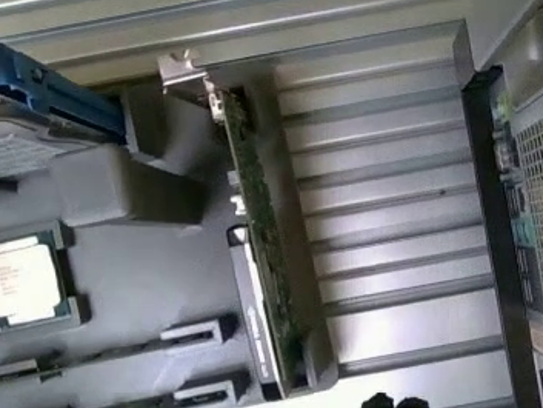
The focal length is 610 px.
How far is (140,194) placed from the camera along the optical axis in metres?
0.256

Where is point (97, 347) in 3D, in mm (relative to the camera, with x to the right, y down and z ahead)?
(-106, 89, 383)

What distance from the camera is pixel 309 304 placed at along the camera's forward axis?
362mm

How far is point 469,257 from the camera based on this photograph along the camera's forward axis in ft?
1.179

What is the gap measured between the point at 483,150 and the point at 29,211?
0.278m

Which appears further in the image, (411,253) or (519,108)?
(411,253)

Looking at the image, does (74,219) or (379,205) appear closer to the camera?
(74,219)

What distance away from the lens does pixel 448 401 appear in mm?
357

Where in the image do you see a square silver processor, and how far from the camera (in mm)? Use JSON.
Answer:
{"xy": [25, 279], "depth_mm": 377}

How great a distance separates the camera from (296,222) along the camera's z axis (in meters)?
0.372

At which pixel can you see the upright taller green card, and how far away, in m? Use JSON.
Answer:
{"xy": [266, 237], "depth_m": 0.319}

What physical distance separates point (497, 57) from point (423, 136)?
83mm

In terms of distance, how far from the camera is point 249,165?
32.5 cm

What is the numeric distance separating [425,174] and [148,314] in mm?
190

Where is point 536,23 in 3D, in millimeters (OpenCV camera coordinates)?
(105, -72, 235)

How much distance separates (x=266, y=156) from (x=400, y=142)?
0.082 metres

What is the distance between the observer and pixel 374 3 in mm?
375

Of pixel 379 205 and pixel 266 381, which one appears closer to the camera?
pixel 266 381

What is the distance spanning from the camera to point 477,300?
357 mm
